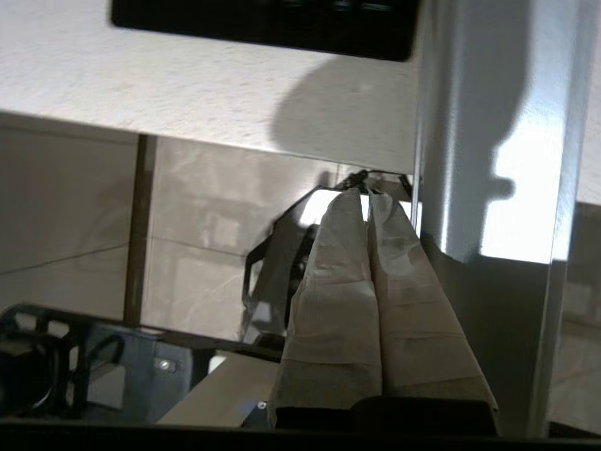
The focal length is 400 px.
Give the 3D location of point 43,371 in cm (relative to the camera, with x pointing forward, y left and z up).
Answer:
(48.4, 29.8, -16.9)

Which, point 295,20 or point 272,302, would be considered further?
point 272,302

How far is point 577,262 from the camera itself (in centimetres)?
105.4

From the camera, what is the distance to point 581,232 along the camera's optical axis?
103.9cm

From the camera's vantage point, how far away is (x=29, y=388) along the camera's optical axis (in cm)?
46.8

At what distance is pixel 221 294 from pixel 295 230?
47.5cm

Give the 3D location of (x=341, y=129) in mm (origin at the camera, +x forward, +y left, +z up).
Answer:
(368, -37, 88)

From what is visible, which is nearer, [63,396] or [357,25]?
[357,25]

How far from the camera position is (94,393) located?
0.504 metres

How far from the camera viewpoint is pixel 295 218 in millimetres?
906

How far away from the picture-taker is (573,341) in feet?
3.570

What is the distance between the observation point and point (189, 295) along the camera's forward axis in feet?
4.216

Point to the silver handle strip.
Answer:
(485, 137)

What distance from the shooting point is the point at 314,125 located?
37.5 centimetres

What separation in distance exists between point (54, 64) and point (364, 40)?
326 mm

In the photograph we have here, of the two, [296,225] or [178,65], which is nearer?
[178,65]

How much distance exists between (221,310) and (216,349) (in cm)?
83.1

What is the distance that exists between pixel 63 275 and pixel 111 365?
23.64 inches
